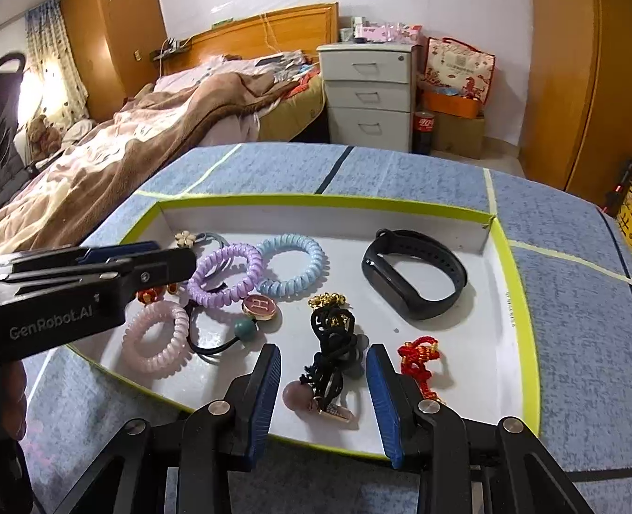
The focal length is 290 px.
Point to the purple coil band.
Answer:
(225, 275)

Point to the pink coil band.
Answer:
(155, 338)

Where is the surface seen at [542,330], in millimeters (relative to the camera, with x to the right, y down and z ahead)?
(142, 43, 134)

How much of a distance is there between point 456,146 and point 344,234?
143.0 centimetres

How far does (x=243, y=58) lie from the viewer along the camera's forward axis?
1.489 meters

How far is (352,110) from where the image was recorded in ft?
3.879

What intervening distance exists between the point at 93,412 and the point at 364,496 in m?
0.174

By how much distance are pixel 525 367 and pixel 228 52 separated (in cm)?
210.2

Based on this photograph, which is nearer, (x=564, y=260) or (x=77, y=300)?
(x=77, y=300)

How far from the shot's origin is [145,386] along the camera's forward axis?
14.0 cm

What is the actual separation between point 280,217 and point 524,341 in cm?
18.0

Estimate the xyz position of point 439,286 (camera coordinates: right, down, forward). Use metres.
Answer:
(0.077, 0.018, 0.168)

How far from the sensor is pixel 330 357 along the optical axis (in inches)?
5.05

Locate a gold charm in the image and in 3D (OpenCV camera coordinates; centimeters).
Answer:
(328,301), at (0.7, 2.4, 15.4)

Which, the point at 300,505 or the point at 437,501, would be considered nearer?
the point at 437,501

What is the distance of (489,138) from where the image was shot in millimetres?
1349

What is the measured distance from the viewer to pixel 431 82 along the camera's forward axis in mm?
1172

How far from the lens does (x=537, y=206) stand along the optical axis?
0.216m

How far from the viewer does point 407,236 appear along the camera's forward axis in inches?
7.03

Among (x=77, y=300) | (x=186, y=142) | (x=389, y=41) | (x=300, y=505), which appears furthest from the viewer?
(x=389, y=41)
